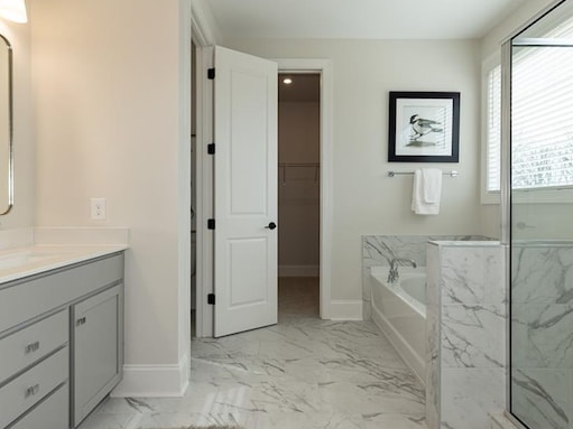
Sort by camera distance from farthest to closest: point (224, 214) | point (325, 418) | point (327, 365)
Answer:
point (224, 214), point (327, 365), point (325, 418)

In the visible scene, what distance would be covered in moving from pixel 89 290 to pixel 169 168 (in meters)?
0.73

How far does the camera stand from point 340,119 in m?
3.47

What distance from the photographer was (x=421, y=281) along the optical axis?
3.24 metres

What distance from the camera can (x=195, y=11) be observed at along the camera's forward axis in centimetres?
251

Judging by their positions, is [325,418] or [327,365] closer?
[325,418]

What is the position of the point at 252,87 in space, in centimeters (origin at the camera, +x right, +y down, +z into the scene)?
(-28, -104, 320)

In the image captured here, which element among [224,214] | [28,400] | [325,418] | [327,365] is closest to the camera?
[28,400]

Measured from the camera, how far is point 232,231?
310cm

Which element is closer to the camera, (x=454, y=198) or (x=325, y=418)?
(x=325, y=418)

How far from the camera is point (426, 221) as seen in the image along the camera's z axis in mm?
3506

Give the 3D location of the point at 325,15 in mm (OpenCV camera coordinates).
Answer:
(305, -1548, 3020)

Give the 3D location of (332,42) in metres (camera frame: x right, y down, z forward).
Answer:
(0.41, -1.53, 3.45)

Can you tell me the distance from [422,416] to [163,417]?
1.26m

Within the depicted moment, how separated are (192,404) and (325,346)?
1128 millimetres

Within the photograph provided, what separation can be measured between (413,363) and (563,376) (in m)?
0.99

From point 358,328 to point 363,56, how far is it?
236cm

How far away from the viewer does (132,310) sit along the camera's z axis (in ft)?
6.93

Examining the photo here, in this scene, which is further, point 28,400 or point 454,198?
point 454,198

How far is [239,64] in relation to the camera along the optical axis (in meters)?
3.12

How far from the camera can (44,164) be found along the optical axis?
210cm

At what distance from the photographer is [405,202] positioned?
3505 mm

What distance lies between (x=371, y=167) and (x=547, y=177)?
6.48ft
